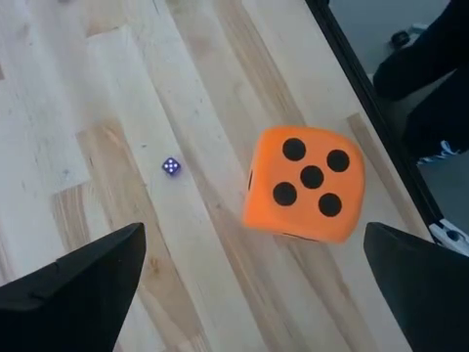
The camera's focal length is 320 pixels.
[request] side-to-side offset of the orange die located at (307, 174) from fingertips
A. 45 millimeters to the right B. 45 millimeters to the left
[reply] A
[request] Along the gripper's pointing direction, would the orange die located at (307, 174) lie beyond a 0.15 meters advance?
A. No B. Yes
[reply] A
